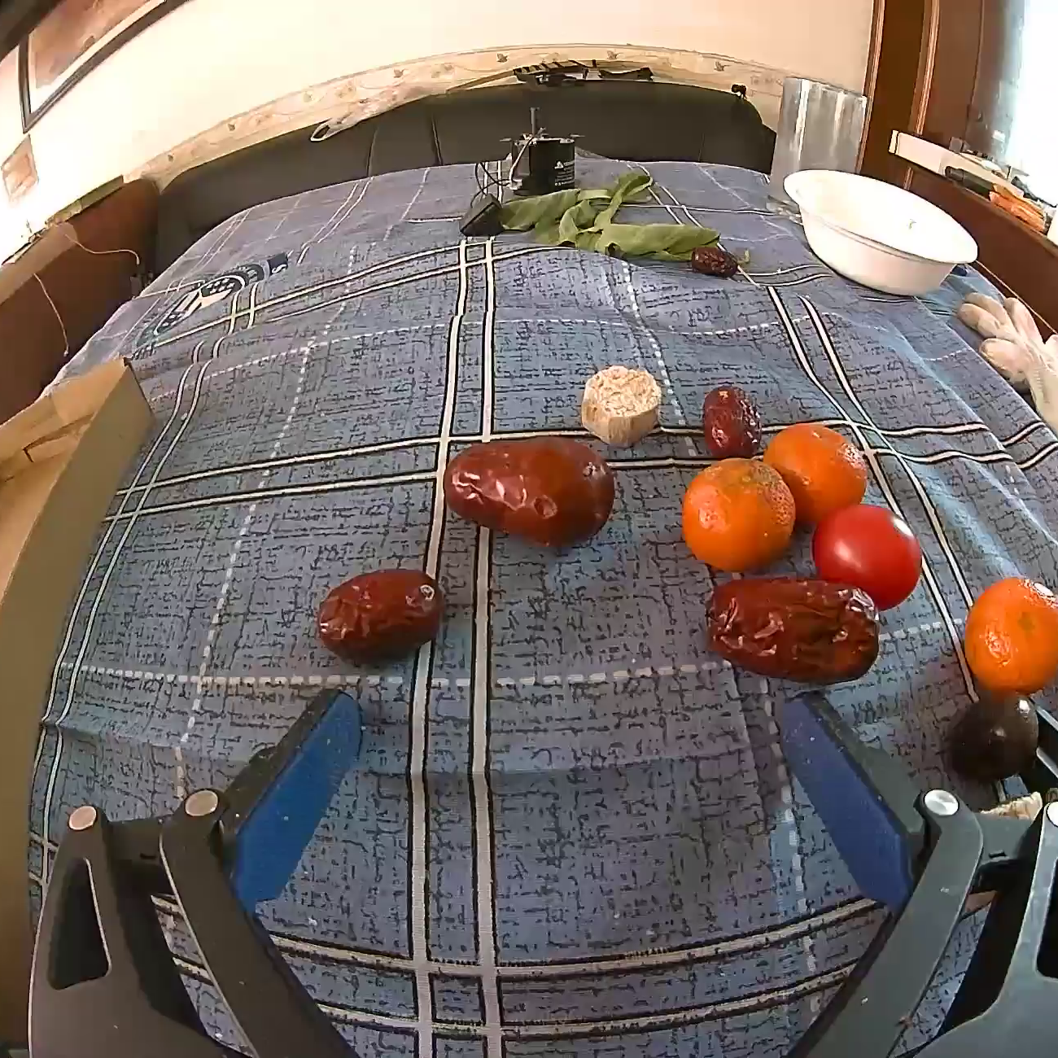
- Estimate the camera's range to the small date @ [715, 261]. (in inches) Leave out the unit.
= 9.7
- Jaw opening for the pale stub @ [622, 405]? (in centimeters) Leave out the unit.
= 2.6
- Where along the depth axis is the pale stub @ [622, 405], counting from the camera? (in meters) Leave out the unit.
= 0.155
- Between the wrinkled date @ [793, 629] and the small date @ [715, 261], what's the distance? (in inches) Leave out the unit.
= 9.2
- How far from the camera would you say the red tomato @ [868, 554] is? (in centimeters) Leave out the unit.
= 11.2
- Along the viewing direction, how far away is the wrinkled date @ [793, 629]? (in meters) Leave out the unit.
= 0.103
